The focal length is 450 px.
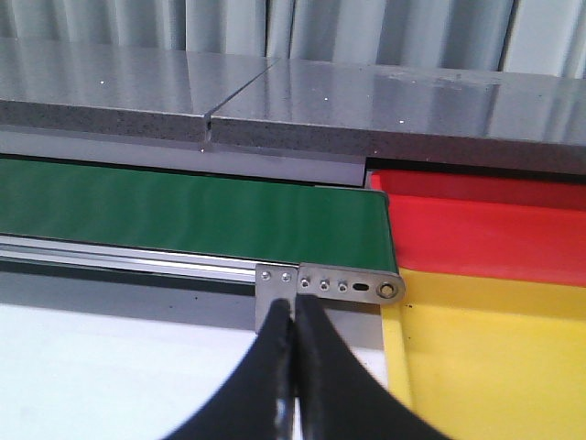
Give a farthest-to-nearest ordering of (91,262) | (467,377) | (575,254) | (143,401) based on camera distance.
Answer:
(575,254) > (91,262) > (467,377) > (143,401)

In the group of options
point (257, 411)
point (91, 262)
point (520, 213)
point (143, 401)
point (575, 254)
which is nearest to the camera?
point (257, 411)

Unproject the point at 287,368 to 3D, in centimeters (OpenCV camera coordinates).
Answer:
(0.0, 2.9, 8.2)

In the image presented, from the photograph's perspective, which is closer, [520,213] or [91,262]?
[91,262]

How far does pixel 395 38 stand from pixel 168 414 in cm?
112.3

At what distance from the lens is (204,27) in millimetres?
1207

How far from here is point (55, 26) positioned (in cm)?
129.3

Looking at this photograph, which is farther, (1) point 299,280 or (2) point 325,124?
(2) point 325,124

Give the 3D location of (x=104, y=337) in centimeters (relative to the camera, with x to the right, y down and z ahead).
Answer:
(-14.9, 10.3, 36.4)

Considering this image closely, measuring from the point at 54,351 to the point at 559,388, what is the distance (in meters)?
0.378

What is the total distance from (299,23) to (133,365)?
3.321 ft

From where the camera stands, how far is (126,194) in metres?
0.441

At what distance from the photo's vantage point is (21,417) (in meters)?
0.297

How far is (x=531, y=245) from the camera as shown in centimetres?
51.9

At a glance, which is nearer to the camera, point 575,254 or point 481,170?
point 575,254

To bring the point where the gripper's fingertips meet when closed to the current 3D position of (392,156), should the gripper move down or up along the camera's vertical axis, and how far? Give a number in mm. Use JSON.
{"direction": "up", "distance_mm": 103}

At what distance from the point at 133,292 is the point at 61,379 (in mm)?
104

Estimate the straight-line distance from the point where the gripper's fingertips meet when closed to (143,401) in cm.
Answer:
24.2

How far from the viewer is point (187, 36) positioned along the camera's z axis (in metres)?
1.210

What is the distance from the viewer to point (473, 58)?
1153 millimetres

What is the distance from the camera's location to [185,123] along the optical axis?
62.2 cm

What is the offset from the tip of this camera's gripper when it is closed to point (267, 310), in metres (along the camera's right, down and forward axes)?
(-0.021, 0.048, 0.243)

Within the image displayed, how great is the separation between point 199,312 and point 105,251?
95 mm

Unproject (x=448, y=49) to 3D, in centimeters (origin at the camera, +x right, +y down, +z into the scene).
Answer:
(40.3, -40.6, 115.9)

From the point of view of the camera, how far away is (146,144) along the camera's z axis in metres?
0.654

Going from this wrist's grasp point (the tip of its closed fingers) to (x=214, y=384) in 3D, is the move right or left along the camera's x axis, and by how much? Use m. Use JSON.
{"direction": "left", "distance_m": 0.057}

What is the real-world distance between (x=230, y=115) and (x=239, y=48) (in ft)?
2.126
